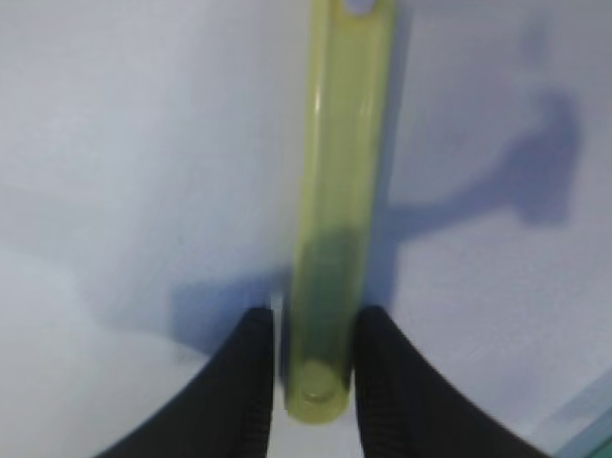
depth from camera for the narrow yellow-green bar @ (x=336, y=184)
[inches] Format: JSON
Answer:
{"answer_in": 4.0}
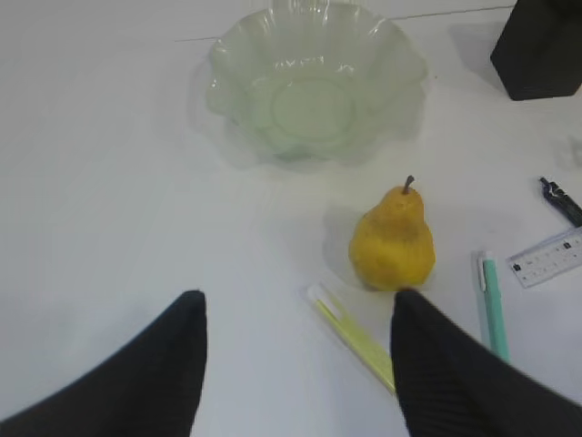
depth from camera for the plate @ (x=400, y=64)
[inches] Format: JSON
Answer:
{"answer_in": 18.2}
